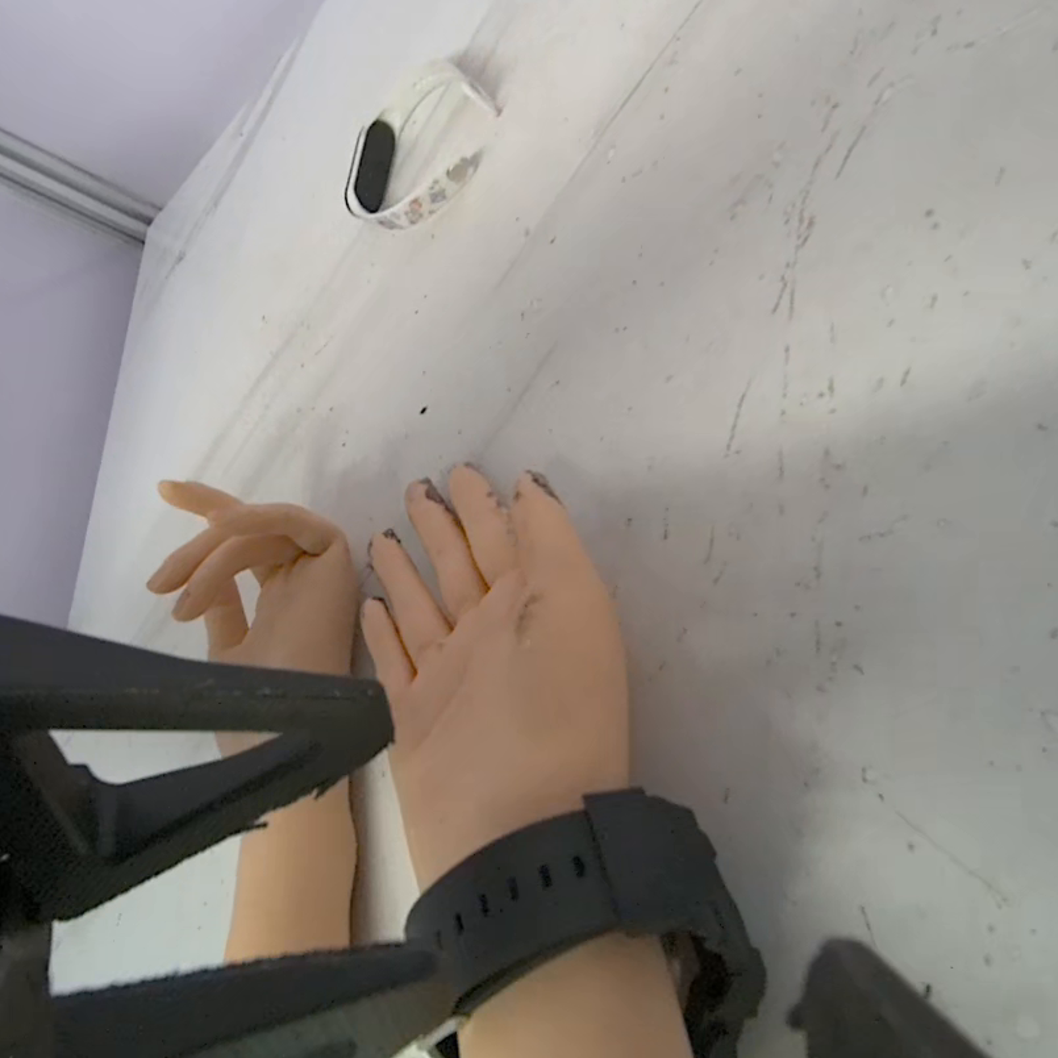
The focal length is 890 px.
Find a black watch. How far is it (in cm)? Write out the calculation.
Location: (611, 866)
Edge pixels: (448, 873), (763, 965)
Size in the image = √((763 − 448)² + (965 − 873)²) = 328 px
Physical size ≈ 6.9 cm
Distance from the camera = focal length × physical size / size in the image = 890 × 6.9 / 328 = 18.7 cm
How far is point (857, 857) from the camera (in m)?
0.182
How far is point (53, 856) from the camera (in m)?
0.173
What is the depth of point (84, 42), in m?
0.687
